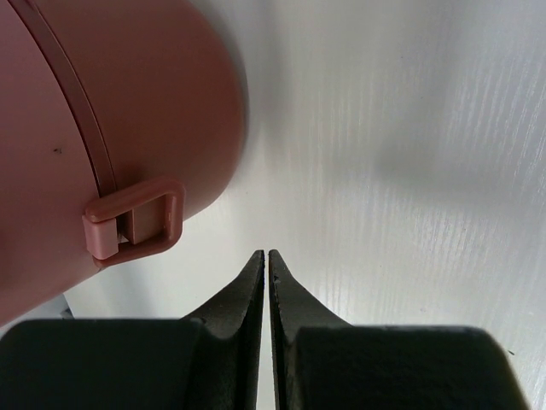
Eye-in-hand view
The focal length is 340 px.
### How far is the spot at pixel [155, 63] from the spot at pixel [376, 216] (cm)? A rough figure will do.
12

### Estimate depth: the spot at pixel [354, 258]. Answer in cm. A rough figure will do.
19

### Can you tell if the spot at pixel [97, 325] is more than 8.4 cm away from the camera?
no

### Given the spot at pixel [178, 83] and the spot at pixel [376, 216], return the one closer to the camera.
spot at pixel [178, 83]

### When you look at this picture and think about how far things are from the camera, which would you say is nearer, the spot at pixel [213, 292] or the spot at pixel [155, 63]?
spot at pixel [155, 63]

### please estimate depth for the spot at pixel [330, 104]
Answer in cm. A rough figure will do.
16

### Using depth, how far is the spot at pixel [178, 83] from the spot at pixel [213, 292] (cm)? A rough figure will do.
20

